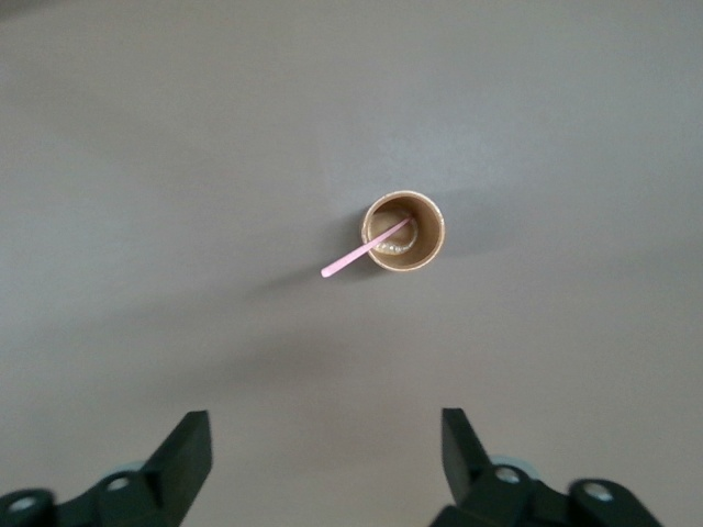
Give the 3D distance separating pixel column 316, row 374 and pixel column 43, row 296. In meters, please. 0.37 meters
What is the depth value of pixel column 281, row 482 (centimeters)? 58 centimeters
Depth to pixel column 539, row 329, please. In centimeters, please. 55 centimeters
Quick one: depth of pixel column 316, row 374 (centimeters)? 56 centimeters
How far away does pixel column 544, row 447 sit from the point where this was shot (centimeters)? 57 centimeters
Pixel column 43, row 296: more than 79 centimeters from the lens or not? No
